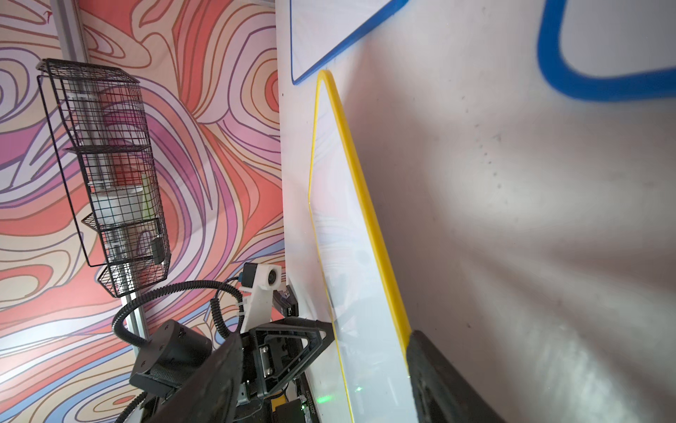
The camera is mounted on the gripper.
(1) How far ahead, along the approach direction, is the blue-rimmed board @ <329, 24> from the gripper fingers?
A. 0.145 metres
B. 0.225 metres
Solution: B
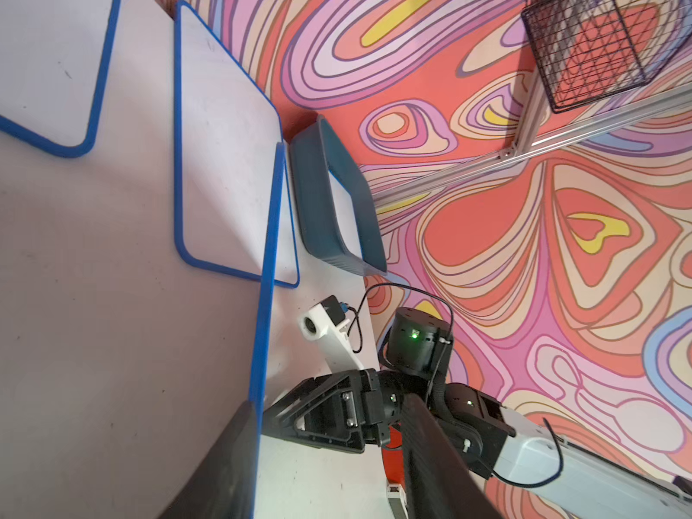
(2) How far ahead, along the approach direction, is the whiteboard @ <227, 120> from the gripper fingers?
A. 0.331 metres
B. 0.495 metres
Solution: A
